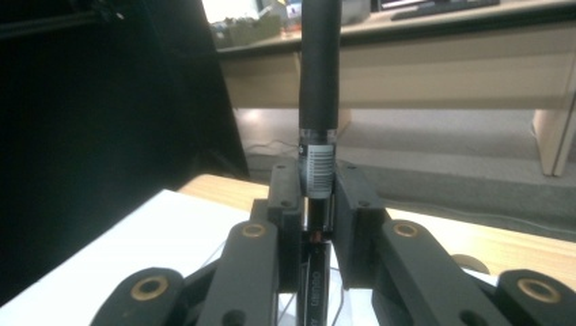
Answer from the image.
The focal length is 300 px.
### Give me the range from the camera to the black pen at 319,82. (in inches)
3.5

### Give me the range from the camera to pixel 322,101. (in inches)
3.6

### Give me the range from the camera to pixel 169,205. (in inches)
22.1

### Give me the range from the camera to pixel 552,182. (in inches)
52.9

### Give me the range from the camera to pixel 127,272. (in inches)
16.9

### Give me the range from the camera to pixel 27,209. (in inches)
31.9

